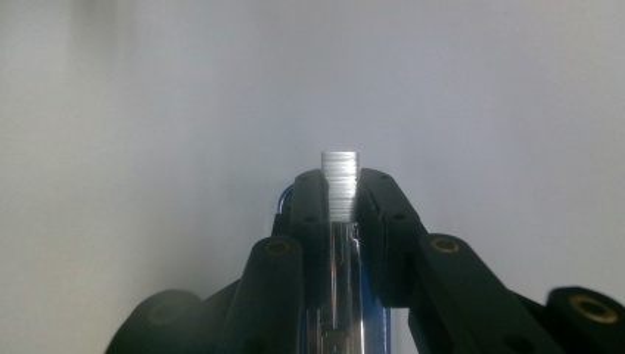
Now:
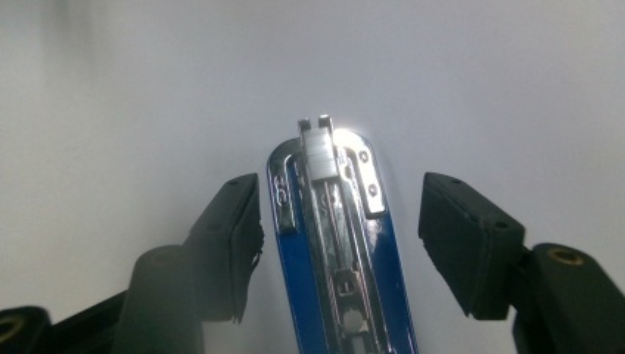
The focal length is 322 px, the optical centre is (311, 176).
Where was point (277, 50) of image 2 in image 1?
[307, 76]
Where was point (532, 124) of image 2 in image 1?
[552, 204]
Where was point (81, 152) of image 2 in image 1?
[102, 152]
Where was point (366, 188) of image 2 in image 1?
hidden
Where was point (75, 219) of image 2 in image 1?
[91, 219]
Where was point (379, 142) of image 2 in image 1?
hidden
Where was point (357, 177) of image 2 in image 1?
hidden
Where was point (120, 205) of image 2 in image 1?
[133, 213]
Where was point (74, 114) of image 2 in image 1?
[99, 110]
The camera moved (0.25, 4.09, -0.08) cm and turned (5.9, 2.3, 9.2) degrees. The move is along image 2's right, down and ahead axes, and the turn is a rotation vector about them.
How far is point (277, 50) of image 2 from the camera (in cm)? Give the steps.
Match in image 1: (307, 76)
Lens distortion: small
With the camera's turn undone = (307, 76) rotated by (-5.9, -2.3, -9.2) degrees = (281, 114)
Disparity in y = 114 - 50 = 64 px
Pixels from centre = 114 - 176 = -62 px
Depth = (focal length * move down - pixels from centre * move ahead) / disparity = (322 * 4.09 - (-62) * (-0.08)) / 64 = (1316.98 - 4.96) / 64 = 1312.02 / 64 = 20.5 cm
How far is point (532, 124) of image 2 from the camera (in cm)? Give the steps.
Match in image 1: (552, 204)
Lens distortion: small
With the camera's turn undone = (552, 204) rotated by (-5.9, -2.3, -9.2) degrees = (538, 199)
Disparity in y = 199 - 124 = 75 px
Pixels from centre = 199 - 176 = 23 px
Depth = (focal length * move down - pixels from centre * move ahead) / disparity = (322 * 4.09 - 23 * (-0.08)) / 75 = (1316.98 - (-1.84)) / 75 = 1318.82 / 75 = 17.6 cm
